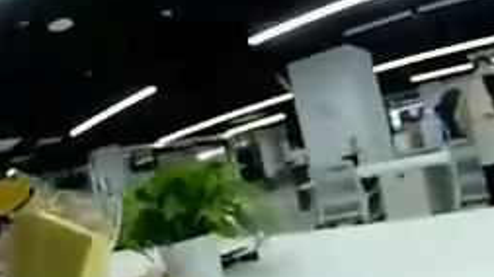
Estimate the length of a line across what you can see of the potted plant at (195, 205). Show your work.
Real size: about 27.9 cm
Edge pixels: (159, 254), (228, 162)
Size in pixels = sqrt((228 - 159)^2 + (254 - 162)^2) = 115 px
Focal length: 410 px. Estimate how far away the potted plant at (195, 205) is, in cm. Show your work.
Depth = focal length * real size / size in pixels = 410 * 27.9 / 115 = 99.5 cm
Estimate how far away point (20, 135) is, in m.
4.830
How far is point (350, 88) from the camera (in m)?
5.559
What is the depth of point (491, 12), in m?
5.034
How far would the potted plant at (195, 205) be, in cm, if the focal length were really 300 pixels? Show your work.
Depth = focal length * real size / size in pixels = 300 * 27.9 / 115 = 72.8 cm
